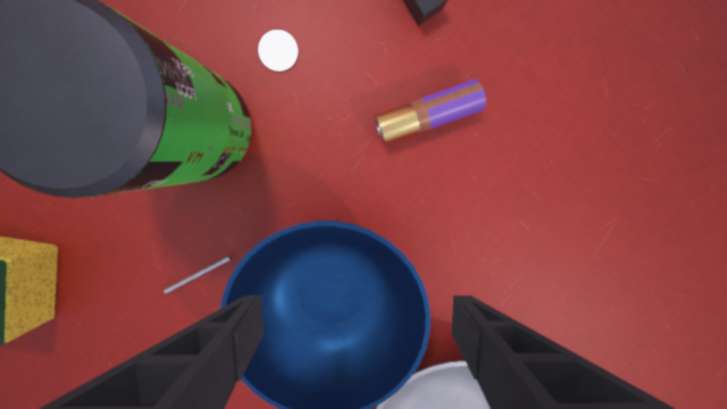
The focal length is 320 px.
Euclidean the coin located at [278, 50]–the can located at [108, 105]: 12.6 centimetres.
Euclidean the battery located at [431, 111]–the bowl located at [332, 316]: 16.1 centimetres.
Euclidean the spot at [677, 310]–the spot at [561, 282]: 9.8 centimetres.
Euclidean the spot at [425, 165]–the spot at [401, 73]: 6.5 centimetres.
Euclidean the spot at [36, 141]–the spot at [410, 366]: 21.0 centimetres.
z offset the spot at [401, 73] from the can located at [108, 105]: 10.7 centimetres.
